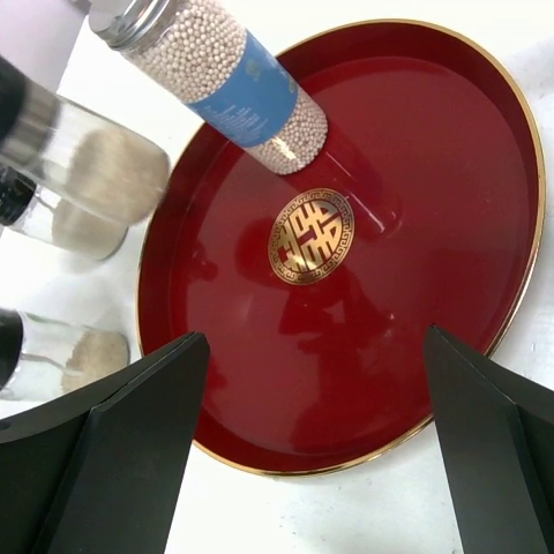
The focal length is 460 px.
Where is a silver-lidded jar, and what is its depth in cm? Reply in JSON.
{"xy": [185, 43], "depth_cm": 23.2}
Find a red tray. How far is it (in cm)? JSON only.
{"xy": [316, 389], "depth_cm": 27.2}
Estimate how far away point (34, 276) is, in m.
0.522
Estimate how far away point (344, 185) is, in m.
0.307
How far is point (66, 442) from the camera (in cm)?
7.1
